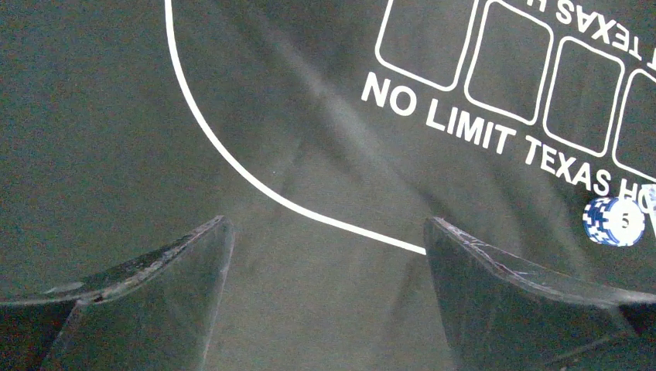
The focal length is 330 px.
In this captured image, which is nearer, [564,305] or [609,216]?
[564,305]

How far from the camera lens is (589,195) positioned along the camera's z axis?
0.938ft

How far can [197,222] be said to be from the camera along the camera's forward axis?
0.21m

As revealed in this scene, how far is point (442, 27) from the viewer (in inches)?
10.28

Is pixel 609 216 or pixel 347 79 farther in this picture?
pixel 609 216

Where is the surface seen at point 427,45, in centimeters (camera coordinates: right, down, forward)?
(7.5, -11.0, 25.7)

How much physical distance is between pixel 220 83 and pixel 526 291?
20.9 centimetres

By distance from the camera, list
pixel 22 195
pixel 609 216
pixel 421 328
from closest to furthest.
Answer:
1. pixel 22 195
2. pixel 421 328
3. pixel 609 216

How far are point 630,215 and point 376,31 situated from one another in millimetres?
250

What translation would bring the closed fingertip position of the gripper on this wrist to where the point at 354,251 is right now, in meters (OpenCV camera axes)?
(0.020, 0.028, 0.085)

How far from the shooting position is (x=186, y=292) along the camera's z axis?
10.3cm

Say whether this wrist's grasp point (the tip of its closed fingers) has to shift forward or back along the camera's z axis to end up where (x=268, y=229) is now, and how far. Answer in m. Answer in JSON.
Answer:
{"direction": "forward", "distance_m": 0.073}

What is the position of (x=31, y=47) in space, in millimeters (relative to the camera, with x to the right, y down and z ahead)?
(-178, -83, 197)

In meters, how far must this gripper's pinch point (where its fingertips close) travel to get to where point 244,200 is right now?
0.09

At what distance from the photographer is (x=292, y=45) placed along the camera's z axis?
233 mm

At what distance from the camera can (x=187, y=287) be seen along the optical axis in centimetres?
10.5

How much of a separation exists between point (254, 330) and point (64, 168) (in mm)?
153

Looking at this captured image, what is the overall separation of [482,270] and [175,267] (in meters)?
0.09

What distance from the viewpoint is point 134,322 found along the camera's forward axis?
0.08m

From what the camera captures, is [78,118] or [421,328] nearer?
[78,118]

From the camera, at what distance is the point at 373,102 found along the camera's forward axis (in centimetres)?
24.4

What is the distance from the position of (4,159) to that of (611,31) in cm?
47.6

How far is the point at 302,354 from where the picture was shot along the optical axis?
222 mm

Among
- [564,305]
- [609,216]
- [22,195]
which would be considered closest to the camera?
[564,305]

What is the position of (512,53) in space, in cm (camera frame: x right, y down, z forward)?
(15.2, -11.1, 27.5)

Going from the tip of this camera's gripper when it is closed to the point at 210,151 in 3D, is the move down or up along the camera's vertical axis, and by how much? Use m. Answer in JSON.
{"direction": "up", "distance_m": 0.040}

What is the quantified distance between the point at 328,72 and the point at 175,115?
0.11 metres
